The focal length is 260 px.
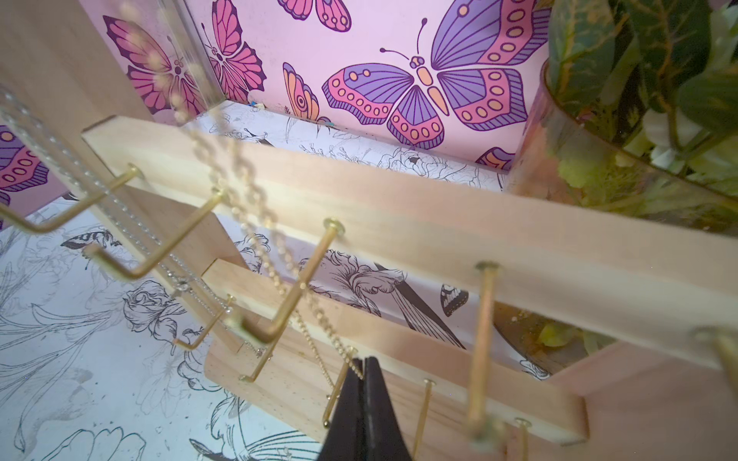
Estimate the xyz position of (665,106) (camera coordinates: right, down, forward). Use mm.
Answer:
(120, -44, 102)

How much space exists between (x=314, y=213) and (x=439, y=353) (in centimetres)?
9.3

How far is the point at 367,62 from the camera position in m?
0.374

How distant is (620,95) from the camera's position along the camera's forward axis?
0.124m

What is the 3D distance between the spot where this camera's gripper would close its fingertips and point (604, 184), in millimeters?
117

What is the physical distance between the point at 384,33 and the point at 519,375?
0.375 metres

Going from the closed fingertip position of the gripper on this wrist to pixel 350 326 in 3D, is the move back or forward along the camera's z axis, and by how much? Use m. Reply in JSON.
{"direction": "forward", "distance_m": 0.037}

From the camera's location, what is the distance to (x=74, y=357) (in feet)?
0.732

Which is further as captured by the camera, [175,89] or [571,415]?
[175,89]

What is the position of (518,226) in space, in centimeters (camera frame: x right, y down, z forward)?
(3.2, 0.0, 5.3)

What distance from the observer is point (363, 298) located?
24.2cm

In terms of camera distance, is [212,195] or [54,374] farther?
[54,374]

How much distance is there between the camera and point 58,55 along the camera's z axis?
0.265 feet

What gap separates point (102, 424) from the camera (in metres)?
0.191

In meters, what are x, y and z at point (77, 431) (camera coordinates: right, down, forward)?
(-0.208, 0.141, 0.190)

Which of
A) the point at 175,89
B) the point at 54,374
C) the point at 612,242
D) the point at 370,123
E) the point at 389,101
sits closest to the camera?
the point at 612,242

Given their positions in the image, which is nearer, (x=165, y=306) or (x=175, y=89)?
(x=165, y=306)

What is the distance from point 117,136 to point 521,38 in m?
0.354

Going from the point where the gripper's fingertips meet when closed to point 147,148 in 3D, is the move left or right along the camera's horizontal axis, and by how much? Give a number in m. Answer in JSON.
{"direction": "left", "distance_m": 0.069}

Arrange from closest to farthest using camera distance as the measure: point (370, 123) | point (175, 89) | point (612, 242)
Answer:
1. point (612, 242)
2. point (370, 123)
3. point (175, 89)

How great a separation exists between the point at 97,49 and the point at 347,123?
39.2 centimetres

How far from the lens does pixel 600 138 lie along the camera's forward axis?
0.097 metres

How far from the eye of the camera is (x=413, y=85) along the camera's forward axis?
36.3 centimetres

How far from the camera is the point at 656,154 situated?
0.114m

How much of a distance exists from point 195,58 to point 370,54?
0.386 meters

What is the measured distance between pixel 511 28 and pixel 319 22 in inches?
9.90

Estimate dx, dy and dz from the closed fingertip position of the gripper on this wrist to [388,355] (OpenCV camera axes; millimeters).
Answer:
(12, 6, 28)
